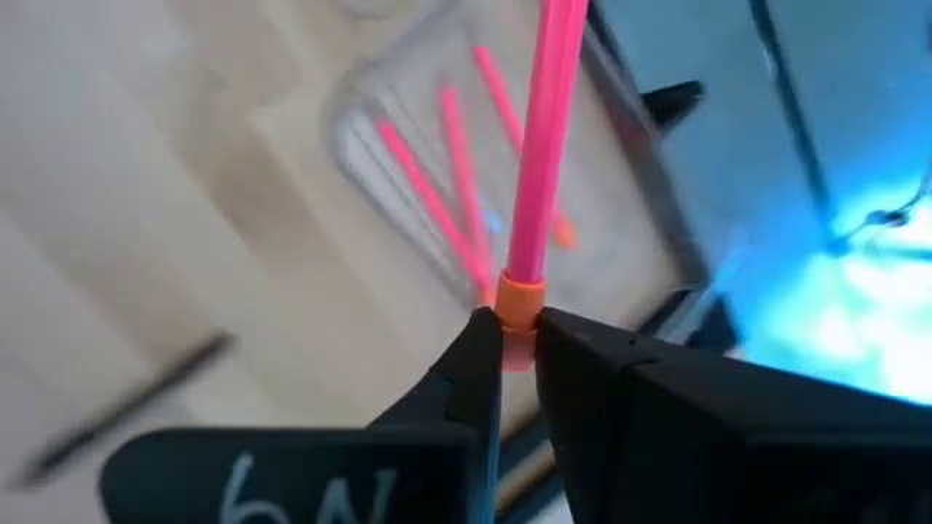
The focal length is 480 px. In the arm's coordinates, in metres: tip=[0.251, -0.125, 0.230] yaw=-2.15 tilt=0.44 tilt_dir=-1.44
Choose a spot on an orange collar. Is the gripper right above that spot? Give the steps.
Orange collar: pixel (520, 302)
Going straight down, the gripper lands at: (513, 340)
Offset right in the picture ≈ -0.002 m
Offset up in the picture ≈ 0.011 m
Picture right, in the arm's axes = (cos(yaw), sin(yaw)) = (cos(-2.15), sin(-2.15)) = (-0.547, -0.837)
Picture up, in the arm's axes = (-sin(yaw), cos(yaw)) = (0.837, -0.547)
Move = offset right · picture right + offset up · picture up = -0.002 · (-0.547, -0.837) + 0.011 · (0.837, -0.547) = (0.010, -0.004) m
New position = tip + move = (0.251, -0.125) + (0.010, -0.004) = (0.261, -0.129) m
Distance to move = √(0.010² + (-0.004)²) = 0.011 m
Lined up (within 0.02 m)? 0.011 < 0.02, so yes
